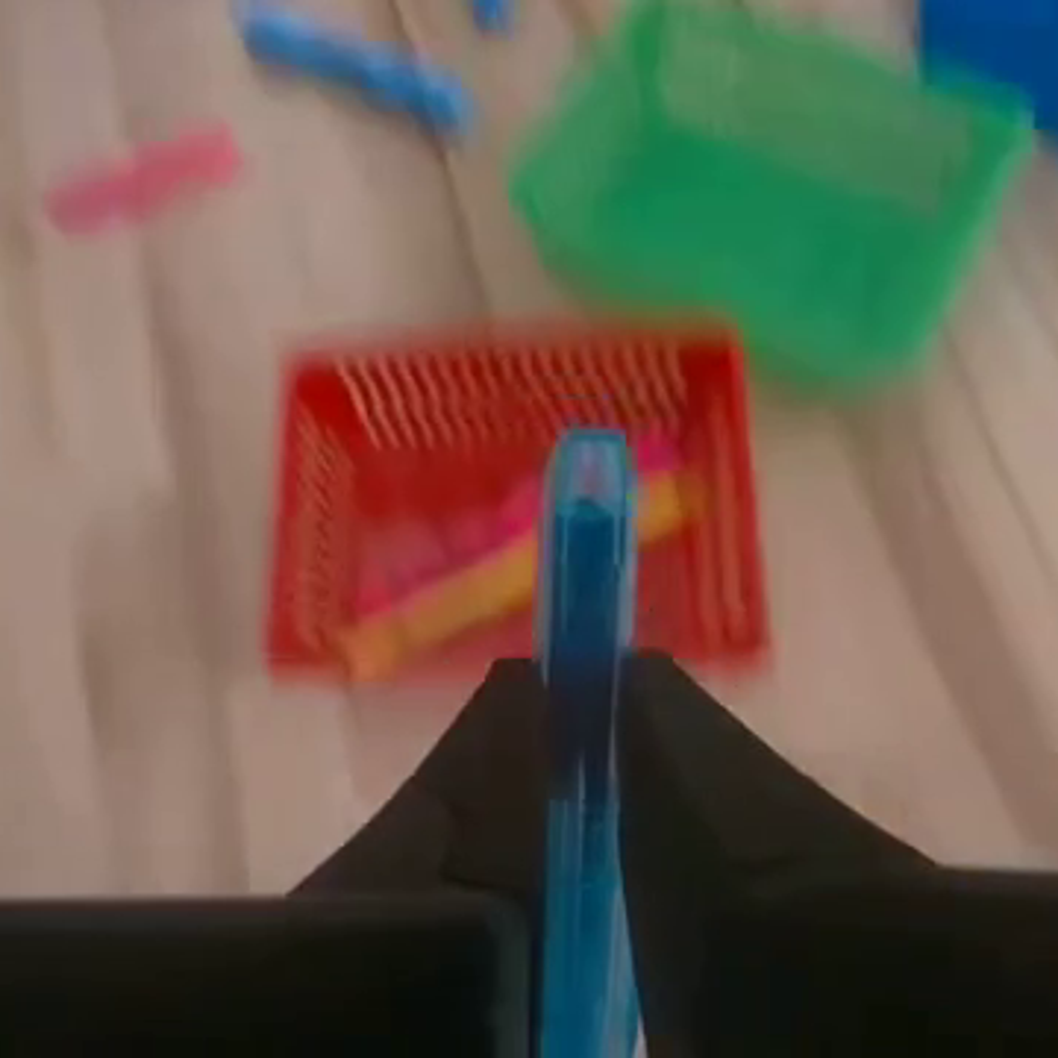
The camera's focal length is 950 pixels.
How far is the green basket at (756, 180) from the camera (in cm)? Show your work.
Physical size ≈ 16.6 cm
Opposite edges: (570, 85), (967, 269)
Size in the image = √((967 − 570)² + (269 − 85)²) = 438 px
Depth = focal length × physical size ÷ size in the image = 950 × 16.6 ÷ 438 = 36.0 cm
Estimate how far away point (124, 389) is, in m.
0.39
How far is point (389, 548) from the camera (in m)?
0.35
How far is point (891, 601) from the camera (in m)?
0.33
